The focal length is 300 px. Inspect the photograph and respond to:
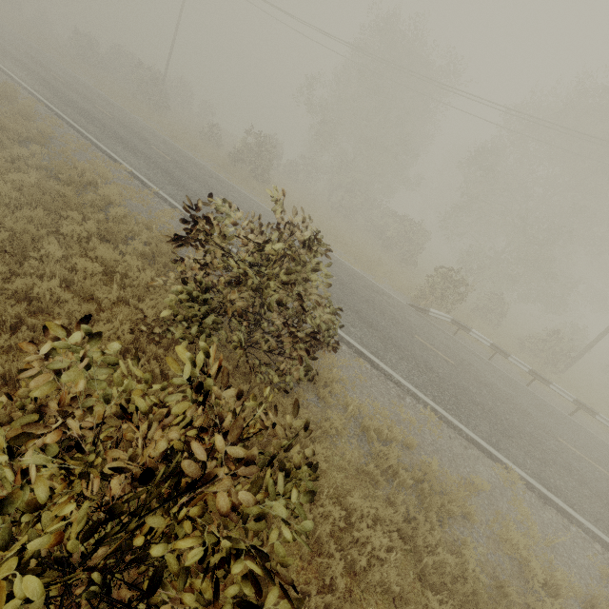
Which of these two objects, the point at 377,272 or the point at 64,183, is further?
the point at 377,272

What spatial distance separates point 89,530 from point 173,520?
411 millimetres

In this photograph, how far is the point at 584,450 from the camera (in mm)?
10898

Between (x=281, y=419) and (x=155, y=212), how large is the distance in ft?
29.6

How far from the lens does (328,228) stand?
68.6ft

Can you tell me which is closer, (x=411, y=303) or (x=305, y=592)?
(x=305, y=592)

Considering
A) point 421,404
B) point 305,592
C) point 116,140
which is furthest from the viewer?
point 116,140

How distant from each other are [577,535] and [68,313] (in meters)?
12.3

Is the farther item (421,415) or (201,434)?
(421,415)

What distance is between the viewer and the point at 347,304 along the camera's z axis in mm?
11820

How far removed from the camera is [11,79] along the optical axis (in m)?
16.2

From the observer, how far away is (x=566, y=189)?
24.2 meters

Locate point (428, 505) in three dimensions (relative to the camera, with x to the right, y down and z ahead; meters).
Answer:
(2.37, 3.84, 5.82)

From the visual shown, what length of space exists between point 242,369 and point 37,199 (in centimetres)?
688

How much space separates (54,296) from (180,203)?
26.2 ft

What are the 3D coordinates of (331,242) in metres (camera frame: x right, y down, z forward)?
(1.77, -4.08, 19.92)

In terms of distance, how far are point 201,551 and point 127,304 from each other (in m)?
6.87

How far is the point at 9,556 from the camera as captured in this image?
1062 mm

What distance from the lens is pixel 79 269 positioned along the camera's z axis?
6516 mm

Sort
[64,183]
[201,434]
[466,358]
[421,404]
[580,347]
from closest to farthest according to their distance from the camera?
[201,434], [421,404], [64,183], [466,358], [580,347]

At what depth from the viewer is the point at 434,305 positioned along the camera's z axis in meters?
17.5

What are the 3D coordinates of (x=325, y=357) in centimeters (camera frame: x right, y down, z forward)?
(59, 146, 845)
